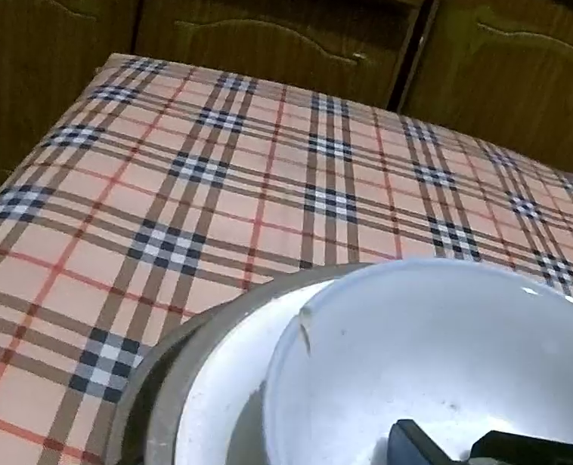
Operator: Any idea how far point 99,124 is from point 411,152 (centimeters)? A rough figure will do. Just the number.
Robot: 30
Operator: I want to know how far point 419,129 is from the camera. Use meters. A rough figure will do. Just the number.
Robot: 0.61
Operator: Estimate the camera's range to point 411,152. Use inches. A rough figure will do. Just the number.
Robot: 22
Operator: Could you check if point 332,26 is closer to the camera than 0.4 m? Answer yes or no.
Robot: No.
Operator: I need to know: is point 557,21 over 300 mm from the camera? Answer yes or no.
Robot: Yes.
